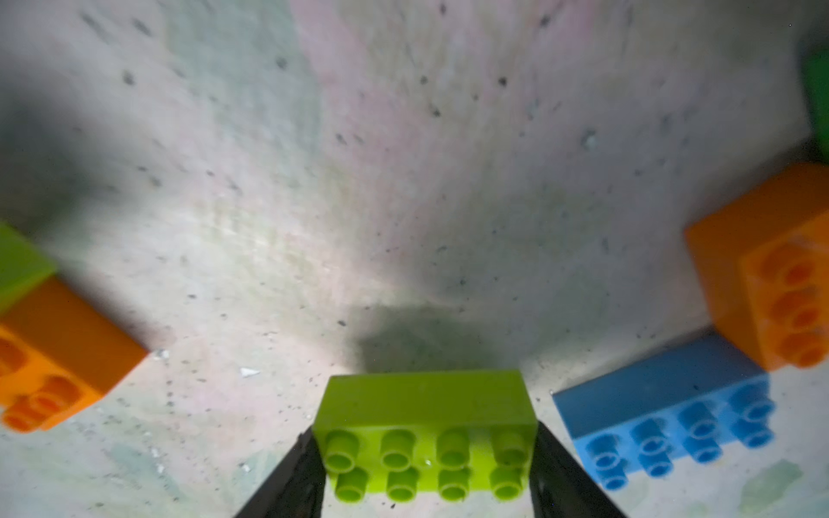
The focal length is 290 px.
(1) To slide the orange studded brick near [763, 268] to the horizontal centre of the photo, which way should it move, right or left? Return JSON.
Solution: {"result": "left"}
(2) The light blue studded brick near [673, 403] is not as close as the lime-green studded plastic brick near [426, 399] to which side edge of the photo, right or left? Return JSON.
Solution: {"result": "left"}
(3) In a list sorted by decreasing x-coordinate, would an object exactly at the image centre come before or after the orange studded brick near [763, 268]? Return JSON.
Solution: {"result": "after"}
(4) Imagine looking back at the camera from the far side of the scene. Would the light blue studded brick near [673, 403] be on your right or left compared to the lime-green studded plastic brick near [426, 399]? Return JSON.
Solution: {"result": "left"}
